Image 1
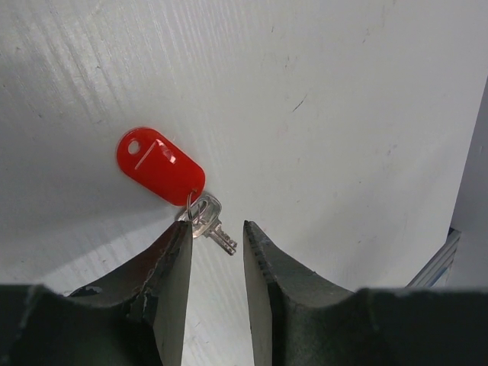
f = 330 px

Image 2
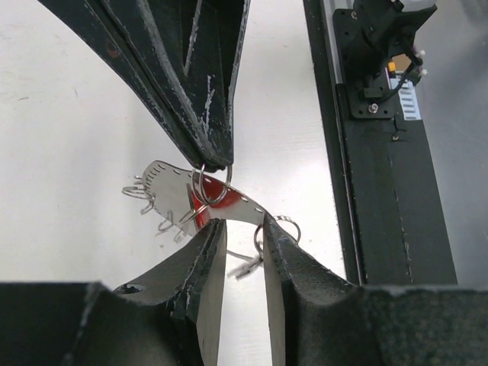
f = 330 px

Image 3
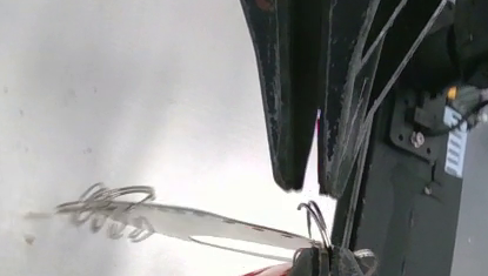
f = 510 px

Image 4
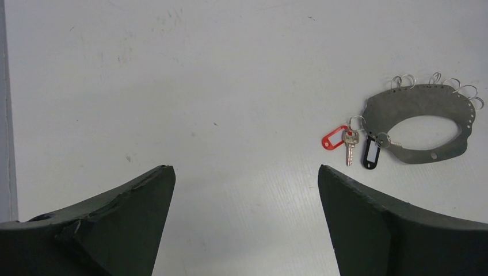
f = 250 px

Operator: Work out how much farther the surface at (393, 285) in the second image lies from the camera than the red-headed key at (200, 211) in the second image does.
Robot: 10.4 inches, approximately.
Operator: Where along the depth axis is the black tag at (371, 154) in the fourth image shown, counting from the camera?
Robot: It's roughly 13.9 inches from the lens.
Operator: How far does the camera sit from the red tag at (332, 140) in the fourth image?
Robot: It's 14.2 inches away.
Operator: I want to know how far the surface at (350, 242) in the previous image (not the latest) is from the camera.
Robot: The depth is 18.4 inches.
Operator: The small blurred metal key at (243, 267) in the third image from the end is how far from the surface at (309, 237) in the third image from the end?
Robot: roughly 3.7 inches
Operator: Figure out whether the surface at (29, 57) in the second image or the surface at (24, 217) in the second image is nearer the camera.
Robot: Closer: the surface at (24, 217) in the second image
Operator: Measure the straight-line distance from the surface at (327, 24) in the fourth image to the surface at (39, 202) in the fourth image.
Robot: Best guess: 20.1 inches.
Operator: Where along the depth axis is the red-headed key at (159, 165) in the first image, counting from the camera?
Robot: Its depth is about 5.7 inches.
